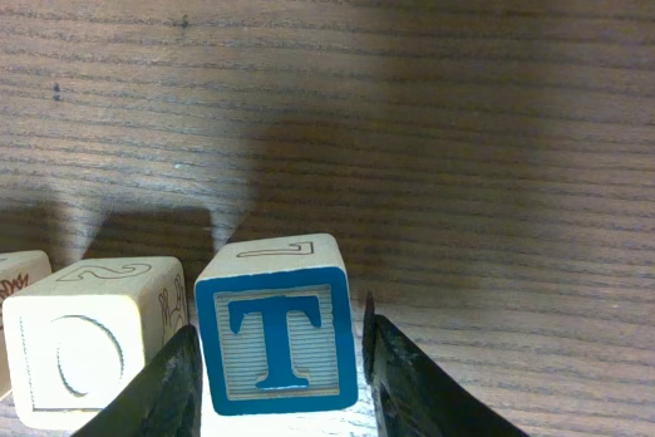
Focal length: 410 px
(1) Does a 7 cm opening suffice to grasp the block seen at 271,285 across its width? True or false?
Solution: True
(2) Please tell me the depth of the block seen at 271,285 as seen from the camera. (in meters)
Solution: 0.079 m
